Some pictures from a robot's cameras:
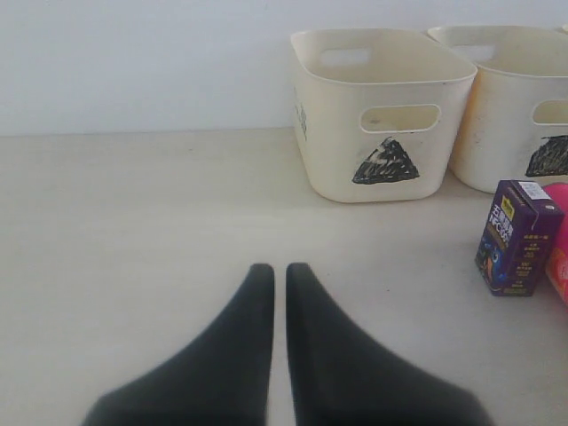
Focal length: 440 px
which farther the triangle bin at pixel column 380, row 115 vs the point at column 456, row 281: the triangle bin at pixel column 380, row 115
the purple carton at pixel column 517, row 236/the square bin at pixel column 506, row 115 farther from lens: the square bin
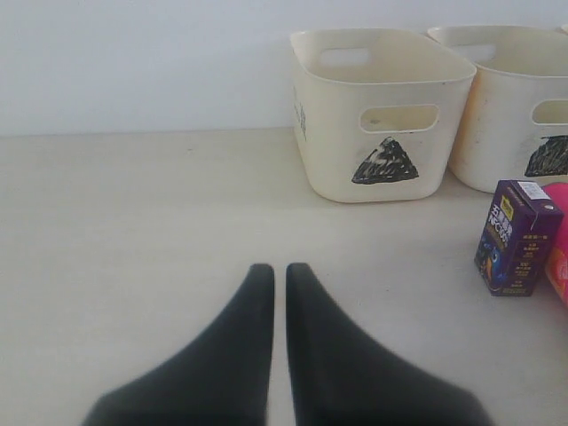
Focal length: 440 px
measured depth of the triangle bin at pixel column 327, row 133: 45.4 centimeters
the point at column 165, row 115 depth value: 67.4 centimeters
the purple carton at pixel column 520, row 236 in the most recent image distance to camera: 33.6 centimeters
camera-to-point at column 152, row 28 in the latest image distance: 60.5 centimeters
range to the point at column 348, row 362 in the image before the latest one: 6.8 centimeters
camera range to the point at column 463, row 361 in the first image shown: 32.4 centimeters
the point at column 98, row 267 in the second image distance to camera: 41.5 centimeters
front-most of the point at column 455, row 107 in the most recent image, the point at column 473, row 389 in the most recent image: the point at column 473, row 389 in the most recent image
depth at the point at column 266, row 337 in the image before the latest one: 8.0 centimeters
